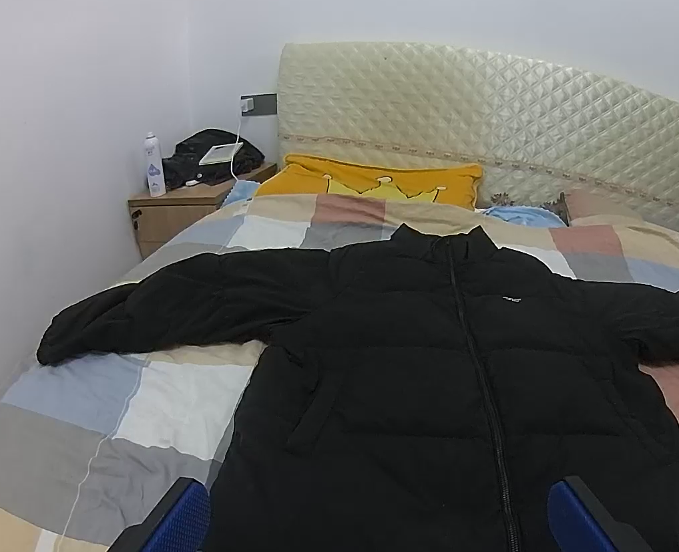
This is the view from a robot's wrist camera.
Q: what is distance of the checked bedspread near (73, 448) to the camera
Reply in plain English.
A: Roughly 425 millimetres.
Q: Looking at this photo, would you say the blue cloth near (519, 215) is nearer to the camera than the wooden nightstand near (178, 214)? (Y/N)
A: Y
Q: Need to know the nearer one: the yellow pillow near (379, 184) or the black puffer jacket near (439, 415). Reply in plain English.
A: Closer: the black puffer jacket
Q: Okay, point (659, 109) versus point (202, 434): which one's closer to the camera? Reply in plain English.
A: The closer one is point (202, 434).
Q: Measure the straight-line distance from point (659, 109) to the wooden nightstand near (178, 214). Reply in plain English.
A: roughly 1603 millimetres
